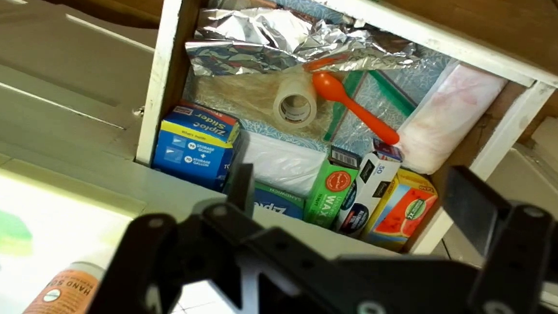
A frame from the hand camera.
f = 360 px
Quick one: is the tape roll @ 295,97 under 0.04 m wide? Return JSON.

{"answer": false}

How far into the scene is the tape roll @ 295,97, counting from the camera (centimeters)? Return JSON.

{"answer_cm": 49.1}

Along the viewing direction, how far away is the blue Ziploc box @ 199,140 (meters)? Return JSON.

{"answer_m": 0.484}

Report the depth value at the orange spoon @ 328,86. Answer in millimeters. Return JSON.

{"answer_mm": 474}

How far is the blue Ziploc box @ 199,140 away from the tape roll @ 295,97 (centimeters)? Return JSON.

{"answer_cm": 14.5}

